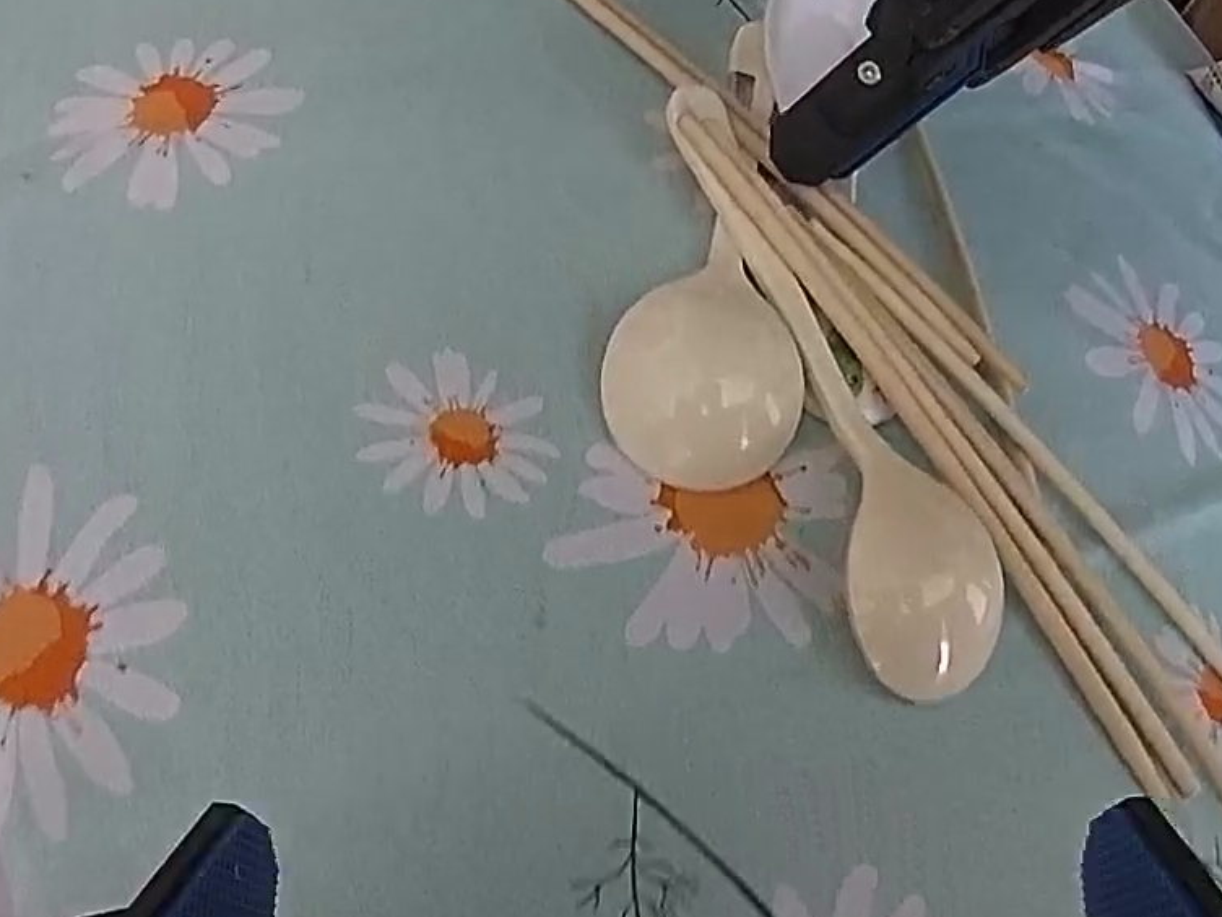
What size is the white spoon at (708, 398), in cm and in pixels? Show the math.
Actual size ≈ 4.5 cm
Edges: (645, 294), (757, 477)
Size in pixels = √((757 - 645)² + (477 - 294)²) = 215 px
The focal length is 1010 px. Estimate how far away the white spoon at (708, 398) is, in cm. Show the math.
Depth = focal length · actual size / size in pixels = 1010 · 4.5 / 215 = 21.1 cm
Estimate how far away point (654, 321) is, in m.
0.203
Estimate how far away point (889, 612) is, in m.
0.190
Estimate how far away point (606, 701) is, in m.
0.179
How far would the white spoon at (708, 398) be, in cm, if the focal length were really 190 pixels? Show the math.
Depth = focal length · actual size / size in pixels = 190 · 4.5 / 215 = 4.0 cm
